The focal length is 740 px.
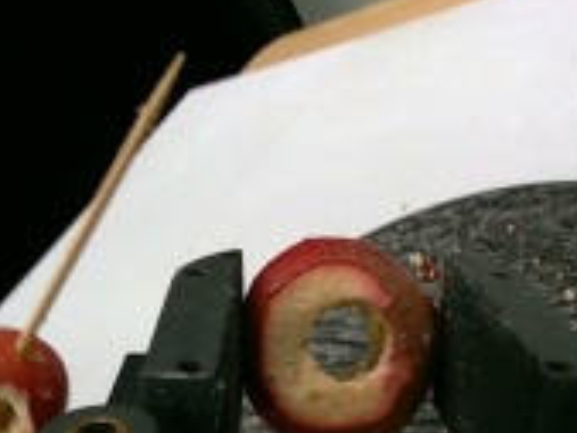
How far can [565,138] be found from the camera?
28.0 cm

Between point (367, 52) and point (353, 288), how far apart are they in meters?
0.390

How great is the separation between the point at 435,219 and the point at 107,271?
10.71 inches

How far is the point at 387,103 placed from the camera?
1.309ft

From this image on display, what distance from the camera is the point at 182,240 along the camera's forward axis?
42.8 centimetres

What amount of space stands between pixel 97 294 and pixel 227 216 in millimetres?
99

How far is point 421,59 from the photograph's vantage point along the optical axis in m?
0.416

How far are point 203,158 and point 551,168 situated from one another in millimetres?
292

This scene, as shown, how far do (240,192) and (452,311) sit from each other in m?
0.329

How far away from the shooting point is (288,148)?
17.07 inches

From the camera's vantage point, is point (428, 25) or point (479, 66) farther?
point (428, 25)

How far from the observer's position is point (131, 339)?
370 mm

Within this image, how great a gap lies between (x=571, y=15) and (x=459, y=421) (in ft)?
0.978

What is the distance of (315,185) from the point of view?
37.7 cm

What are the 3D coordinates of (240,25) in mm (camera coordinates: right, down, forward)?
(-113, -444, 1773)

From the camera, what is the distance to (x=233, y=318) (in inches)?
3.76

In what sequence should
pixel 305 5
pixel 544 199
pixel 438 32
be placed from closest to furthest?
1. pixel 544 199
2. pixel 438 32
3. pixel 305 5

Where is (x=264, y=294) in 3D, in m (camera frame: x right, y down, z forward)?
(-0.003, 0.011, 0.105)

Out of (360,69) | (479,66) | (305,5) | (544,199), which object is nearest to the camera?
(544,199)

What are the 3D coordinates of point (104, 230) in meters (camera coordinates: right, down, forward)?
(-0.132, 0.010, 0.530)

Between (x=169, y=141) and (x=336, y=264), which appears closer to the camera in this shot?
(x=336, y=264)

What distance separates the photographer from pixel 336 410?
10.1 cm

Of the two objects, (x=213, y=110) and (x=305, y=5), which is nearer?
(x=213, y=110)
